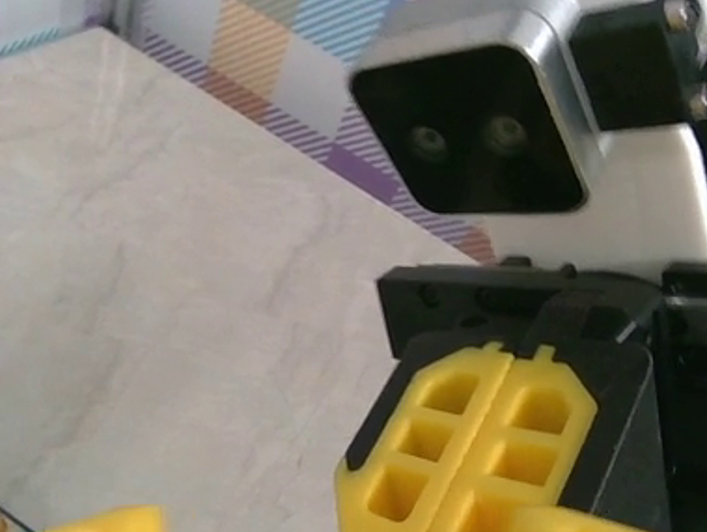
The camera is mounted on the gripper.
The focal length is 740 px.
closer one? the spot at pixel (x=387, y=40) / the spot at pixel (x=286, y=434)
Answer in a sentence. -> Pretty sure it's the spot at pixel (x=387, y=40).
Order the spot at pixel (x=403, y=30) and the spot at pixel (x=137, y=12) by distance to the camera: which is closest? Tell me briefly. -> The spot at pixel (x=403, y=30), I think.
What's the range from the camera to the spot at pixel (x=646, y=443), in centimeters? Answer in a sentence. -> It's about 12.9 cm away.
Depth estimate for the spot at pixel (x=480, y=488), please. (in centimeters) Answer in a sentence. -> The camera is 12.5 cm from the spot at pixel (x=480, y=488).
